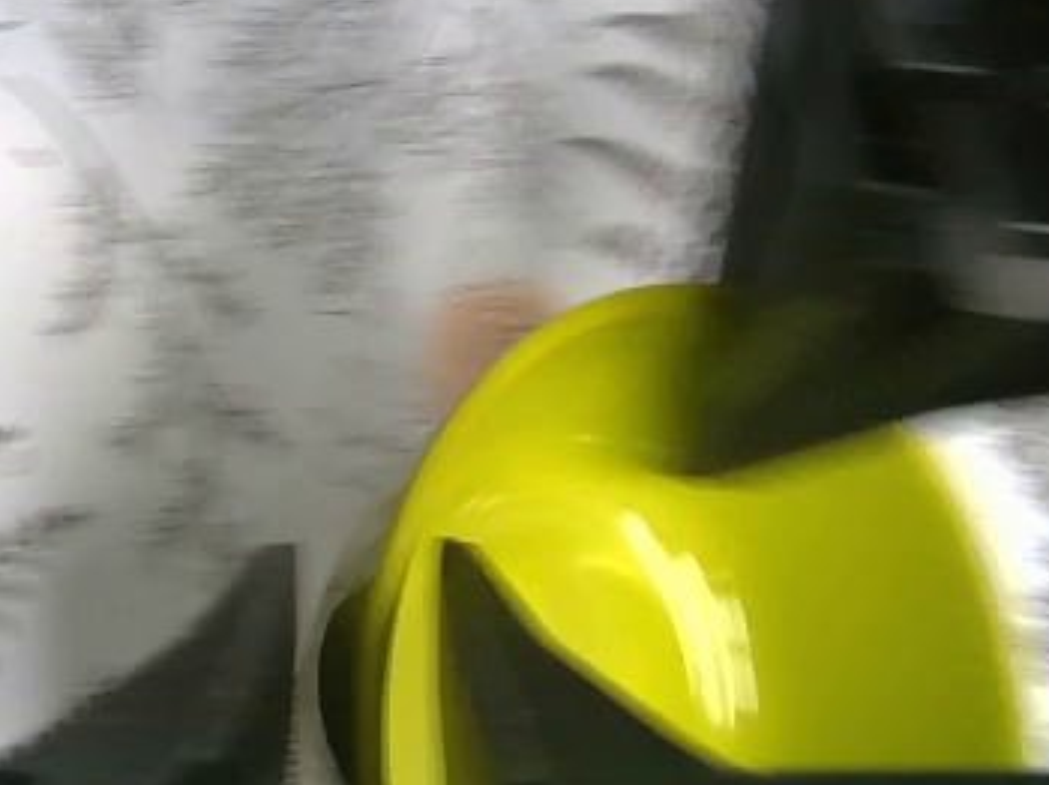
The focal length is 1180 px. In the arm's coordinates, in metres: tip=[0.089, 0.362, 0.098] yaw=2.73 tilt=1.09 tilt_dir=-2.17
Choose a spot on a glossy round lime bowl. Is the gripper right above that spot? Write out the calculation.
Glossy round lime bowl: at (798, 615)
Where the gripper would land: (365, 572)
Offset right in the picture ≈ 0.081 m
Offset up in the picture ≈ -0.005 m
Picture right, in the arm's axes = (cos(yaw), sin(yaw)) = (cos(2.73), sin(2.73)) = (-0.916, 0.400)
Picture up, in the arm's axes = (-sin(yaw), cos(yaw)) = (-0.400, -0.916)
Move = offset right * picture right + offset up * picture up = 0.081 * (-0.916, 0.400) + (-0.005) * (-0.400, -0.916) = (-0.072, 0.037) m
Target = tip + move = (0.089, 0.362) + (-0.072, 0.037) = (0.017, 0.399) m
Distance to move = sqrt((-0.072)^2 + 0.037^2) = 0.081 m
Lined up (within 0.02 m)? 0.081 >= 0.02, so no
